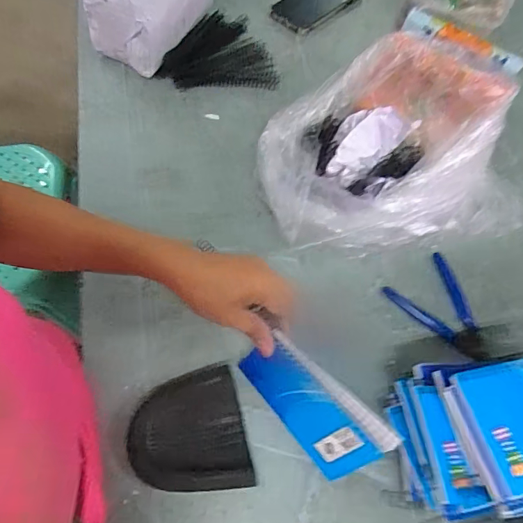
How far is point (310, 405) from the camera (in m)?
0.372
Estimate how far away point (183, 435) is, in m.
0.368
